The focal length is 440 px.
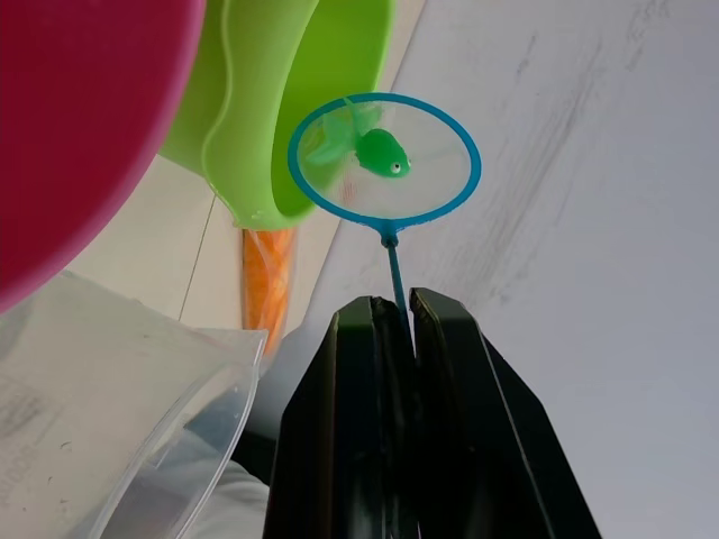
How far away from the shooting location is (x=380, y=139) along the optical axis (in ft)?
0.599

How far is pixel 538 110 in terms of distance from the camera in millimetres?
590

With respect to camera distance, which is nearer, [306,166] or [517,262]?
[306,166]

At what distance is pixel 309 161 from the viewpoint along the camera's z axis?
6.99 inches

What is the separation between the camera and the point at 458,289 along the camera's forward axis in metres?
0.704

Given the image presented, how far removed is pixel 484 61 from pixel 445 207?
0.509 m

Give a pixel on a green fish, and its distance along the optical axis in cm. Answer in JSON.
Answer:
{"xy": [380, 149], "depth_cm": 18.2}

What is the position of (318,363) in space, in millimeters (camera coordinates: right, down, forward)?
(-7, 15, 71)

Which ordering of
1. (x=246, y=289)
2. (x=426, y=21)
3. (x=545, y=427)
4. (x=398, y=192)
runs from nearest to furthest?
1. (x=545, y=427)
2. (x=398, y=192)
3. (x=246, y=289)
4. (x=426, y=21)

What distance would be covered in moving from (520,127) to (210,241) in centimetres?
46.7

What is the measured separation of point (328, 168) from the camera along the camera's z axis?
0.178 meters

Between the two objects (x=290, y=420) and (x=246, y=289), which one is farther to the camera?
(x=246, y=289)

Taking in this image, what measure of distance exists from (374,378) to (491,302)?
2.198 feet

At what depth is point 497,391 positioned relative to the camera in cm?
6.3

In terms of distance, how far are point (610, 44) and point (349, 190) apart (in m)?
0.550

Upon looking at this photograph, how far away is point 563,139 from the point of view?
23.34 inches

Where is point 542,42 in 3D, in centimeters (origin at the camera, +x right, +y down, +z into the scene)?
(23.8, -29.3, 56.4)

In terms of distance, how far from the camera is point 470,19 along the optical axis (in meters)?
0.582
